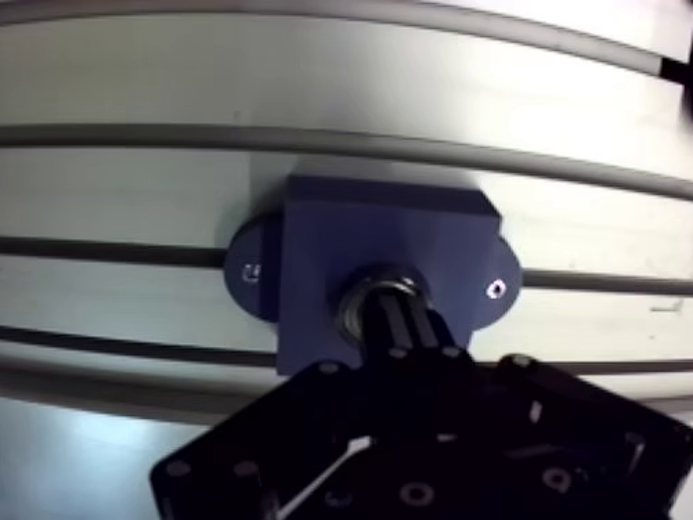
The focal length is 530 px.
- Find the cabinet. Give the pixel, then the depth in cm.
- I can't see the cabinet here.
